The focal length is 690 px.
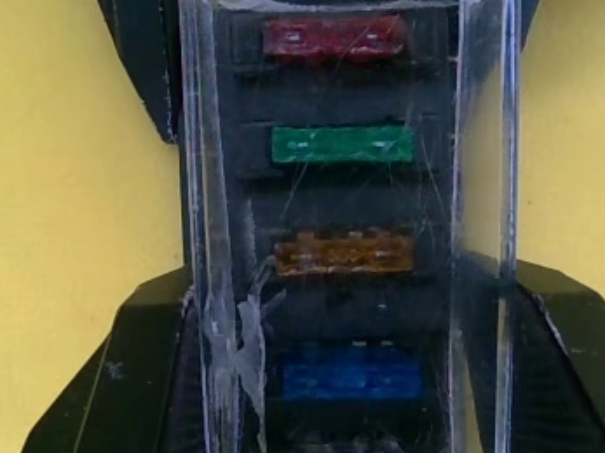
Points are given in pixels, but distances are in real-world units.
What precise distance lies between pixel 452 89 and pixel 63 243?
72 millimetres

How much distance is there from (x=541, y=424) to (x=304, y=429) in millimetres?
33

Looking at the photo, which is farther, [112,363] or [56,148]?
[56,148]

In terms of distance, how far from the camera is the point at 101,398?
0.219 feet

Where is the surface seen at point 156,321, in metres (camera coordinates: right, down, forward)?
(-0.017, 0.011, 0.078)

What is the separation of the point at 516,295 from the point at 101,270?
2.85 inches

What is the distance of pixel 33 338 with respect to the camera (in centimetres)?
12.2

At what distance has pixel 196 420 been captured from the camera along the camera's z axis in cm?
7.8

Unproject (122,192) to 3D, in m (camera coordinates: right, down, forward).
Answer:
(-0.032, -0.006, 0.119)

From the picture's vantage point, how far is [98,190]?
0.119 meters

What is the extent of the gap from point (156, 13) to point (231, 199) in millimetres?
33

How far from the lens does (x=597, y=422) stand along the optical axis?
0.063m

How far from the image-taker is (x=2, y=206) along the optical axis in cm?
11.9

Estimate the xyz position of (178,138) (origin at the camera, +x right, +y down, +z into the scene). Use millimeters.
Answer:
(-20, -14, 110)

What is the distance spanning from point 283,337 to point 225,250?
1.5cm

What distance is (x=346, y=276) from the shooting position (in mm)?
94

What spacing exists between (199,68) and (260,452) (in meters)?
0.053

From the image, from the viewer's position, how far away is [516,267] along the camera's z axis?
89 mm

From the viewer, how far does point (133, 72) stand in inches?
4.10

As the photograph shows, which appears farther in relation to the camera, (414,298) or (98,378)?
(414,298)
